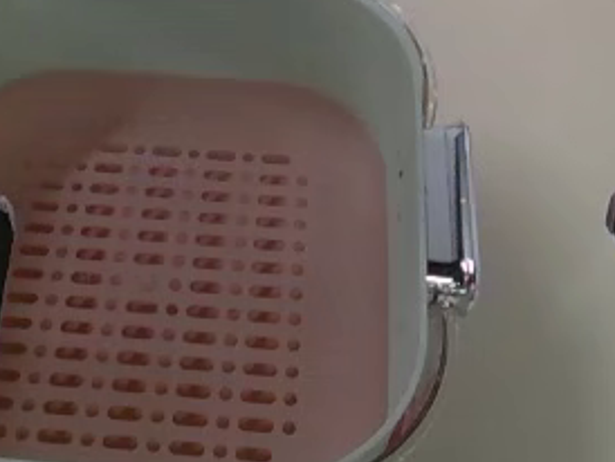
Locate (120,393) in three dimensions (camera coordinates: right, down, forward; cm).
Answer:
(-5.1, 4.4, 23.7)

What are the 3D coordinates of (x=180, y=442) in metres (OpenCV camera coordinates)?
(-0.033, 0.055, 0.231)

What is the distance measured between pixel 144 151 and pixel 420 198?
0.09 m

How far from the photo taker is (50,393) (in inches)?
9.24

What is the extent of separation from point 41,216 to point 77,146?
0.03 metres

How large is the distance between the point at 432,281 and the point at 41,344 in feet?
0.36

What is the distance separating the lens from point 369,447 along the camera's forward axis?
175mm

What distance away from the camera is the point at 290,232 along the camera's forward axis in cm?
25.9

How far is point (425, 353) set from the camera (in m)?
0.19

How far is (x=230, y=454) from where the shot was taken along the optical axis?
0.23 meters

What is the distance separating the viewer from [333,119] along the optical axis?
0.879 feet

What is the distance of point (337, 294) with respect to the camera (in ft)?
0.82

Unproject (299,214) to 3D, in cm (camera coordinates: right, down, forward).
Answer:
(-0.3, -0.5, 26.1)

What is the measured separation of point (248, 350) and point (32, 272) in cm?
6.6

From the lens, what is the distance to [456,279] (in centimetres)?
19.9

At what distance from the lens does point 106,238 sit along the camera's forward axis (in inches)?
10.07
